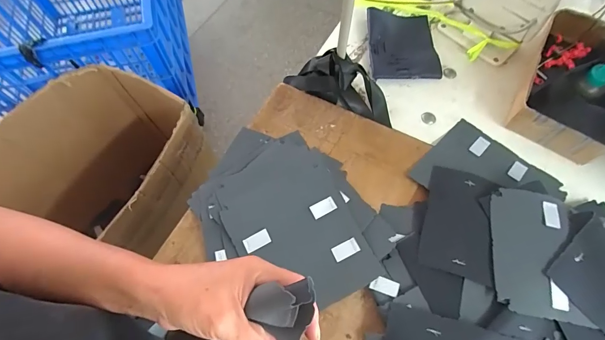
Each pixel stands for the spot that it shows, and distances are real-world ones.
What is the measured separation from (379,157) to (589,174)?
344mm

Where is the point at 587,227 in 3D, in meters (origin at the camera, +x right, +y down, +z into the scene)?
(0.383, 0.077, 0.438)

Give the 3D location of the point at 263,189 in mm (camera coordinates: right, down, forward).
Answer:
(-57, 29, 487)

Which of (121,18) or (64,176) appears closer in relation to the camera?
(64,176)

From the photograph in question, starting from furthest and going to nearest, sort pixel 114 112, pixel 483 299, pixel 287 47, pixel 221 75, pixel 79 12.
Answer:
pixel 79 12, pixel 221 75, pixel 287 47, pixel 114 112, pixel 483 299

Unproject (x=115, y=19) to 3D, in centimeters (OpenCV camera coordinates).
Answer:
(-119.5, -96.1, 215.1)

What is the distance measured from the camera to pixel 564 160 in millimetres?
538

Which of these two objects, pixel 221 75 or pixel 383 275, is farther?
pixel 221 75

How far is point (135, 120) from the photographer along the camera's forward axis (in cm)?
114.5

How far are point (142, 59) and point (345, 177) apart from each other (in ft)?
2.86

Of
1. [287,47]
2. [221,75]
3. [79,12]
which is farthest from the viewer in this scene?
[79,12]

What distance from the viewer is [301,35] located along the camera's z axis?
5.772 feet

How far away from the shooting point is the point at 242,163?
0.54 m

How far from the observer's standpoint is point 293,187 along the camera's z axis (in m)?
0.49

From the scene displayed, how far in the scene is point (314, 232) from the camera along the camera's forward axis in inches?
18.63

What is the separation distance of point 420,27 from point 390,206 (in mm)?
396

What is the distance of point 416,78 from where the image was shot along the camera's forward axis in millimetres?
614

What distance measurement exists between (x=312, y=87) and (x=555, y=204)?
410 mm

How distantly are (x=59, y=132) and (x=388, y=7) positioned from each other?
3.298 ft

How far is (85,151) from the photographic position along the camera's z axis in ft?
3.73

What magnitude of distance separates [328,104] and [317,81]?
45mm

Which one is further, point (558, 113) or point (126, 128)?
point (126, 128)

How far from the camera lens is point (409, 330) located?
0.40 m
